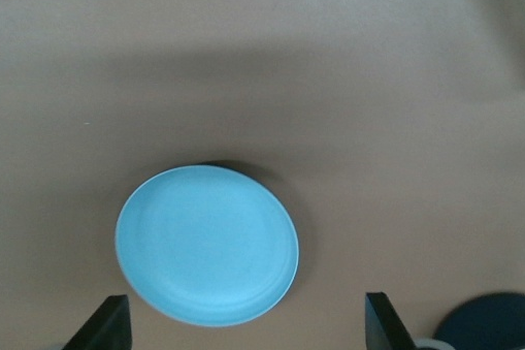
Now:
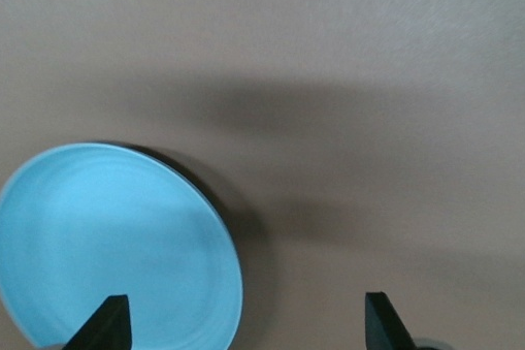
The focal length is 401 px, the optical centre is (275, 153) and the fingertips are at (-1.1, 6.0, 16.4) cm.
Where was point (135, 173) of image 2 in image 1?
[203, 180]
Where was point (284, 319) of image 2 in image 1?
[324, 249]
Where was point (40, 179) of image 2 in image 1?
[141, 201]
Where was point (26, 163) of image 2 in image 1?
[130, 197]
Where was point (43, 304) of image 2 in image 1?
[153, 280]
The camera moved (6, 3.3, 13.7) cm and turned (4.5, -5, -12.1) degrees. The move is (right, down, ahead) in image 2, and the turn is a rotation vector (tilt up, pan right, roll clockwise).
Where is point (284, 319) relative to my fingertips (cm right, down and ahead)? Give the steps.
In image 1: (324, 249)
Lens distortion: small
Corrected for the turn = (324, 249) rotated by (-4.5, 5, 12.1) degrees = (336, 297)
Disparity in x = 336 - 284 = 52 px
Pixels from centre = 336 - 275 = 61 px
Depth = (focal length * move right - pixels from centre * move ahead) / disparity = (401 * 6 - 61 * 13.7) / 52 = (2406 - 835.7) / 52 = 1570.3 / 52 = 30.2 cm
Right of the camera = (x - centre x) * depth / focal length = (284 - 275) * 30.2 / 401 = 0.7 cm
Down from the camera = (y - centre y) * depth / focal length = (319 - 153) * 30.2 / 401 = 12.5 cm
Offset = (right, down, depth) - fingertips = (0.7, 12.5, 30.2) - (-1.1, 6.0, 16.4) = (1.8, 6.5, 13.8) cm
Between the fingers? no
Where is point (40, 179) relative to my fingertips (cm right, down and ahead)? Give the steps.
In image 1: (141, 201)
Lens distortion: small
Corrected for the turn = (141, 201) rotated by (-4.5, 5, 12.1) degrees = (167, 206)
Disparity in x = 167 - 40 = 127 px
Pixels from centre = 167 - 275 = -108 px
Depth = (focal length * move right - pixels from centre * move ahead) / disparity = (401 * 6 - (-108) * 13.7) / 127 = (2406 - (-1479.6)) / 127 = 3885.6 / 127 = 30.6 cm
Right of the camera ≈ -18.2 cm
Down from the camera ≈ 2.0 cm
Offset = (right, down, depth) - fingertips = (-18.2, 2.0, 30.6) - (-1.1, 6.0, 16.4) = (-17.1, -4.0, 14.2) cm
Between the fingers? no
